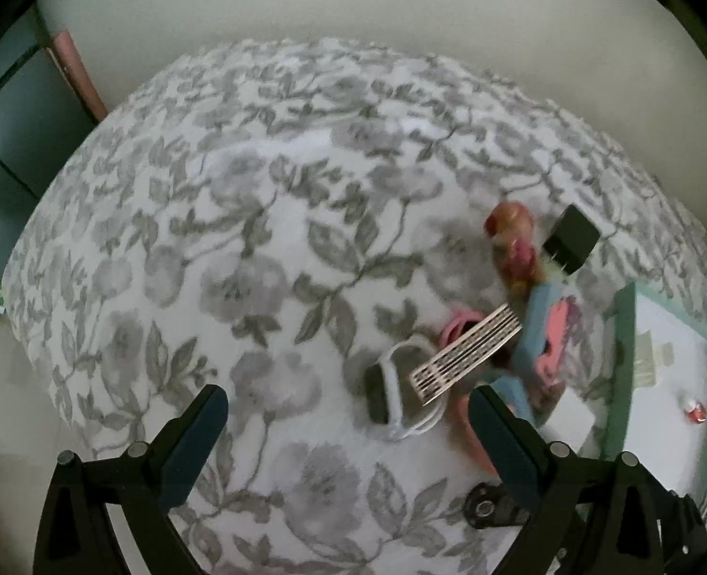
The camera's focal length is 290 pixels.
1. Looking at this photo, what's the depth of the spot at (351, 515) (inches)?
around 5.7 inches
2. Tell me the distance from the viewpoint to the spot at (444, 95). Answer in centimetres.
around 29.4 centimetres
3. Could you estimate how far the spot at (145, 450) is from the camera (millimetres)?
around 58 millimetres
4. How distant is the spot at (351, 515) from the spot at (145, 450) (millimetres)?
around 142 millimetres
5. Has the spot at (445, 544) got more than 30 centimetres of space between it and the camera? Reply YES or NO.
NO
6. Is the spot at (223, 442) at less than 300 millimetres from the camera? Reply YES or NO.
YES
